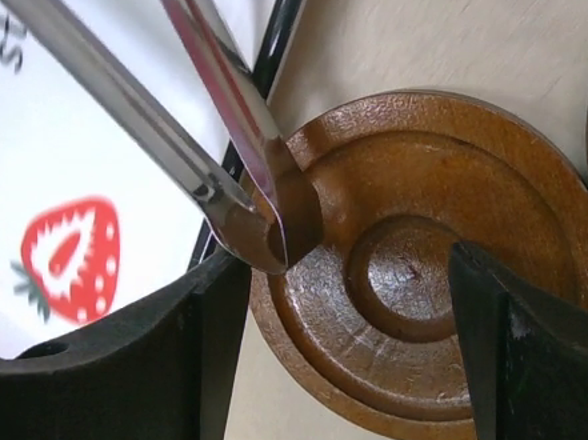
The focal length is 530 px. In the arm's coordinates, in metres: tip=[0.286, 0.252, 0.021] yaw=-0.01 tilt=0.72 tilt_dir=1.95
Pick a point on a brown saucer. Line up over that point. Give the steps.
Brown saucer: at (414, 171)
Going straight down, the gripper lands at: (354, 249)
Gap right in the picture ≈ 0.018 m
Gap up in the picture ≈ 0.024 m
Picture right, in the arm's axes = (cos(yaw), sin(yaw)) = (cos(-0.01), sin(-0.01)) = (1.000, -0.010)
Picture up, in the arm's axes = (-sin(yaw), cos(yaw)) = (0.010, 1.000)
Move = gap right × picture right + gap up × picture up = 0.018 × (1.000, -0.010) + 0.024 × (0.010, 1.000) = (0.018, 0.024) m
Goal = tip + move = (0.286, 0.252) + (0.018, 0.024) = (0.304, 0.276) m
Distance to move = √(0.018² + 0.024²) = 0.030 m
Lined up already (within 0.02 m)? 0.030 ≥ 0.02, so no
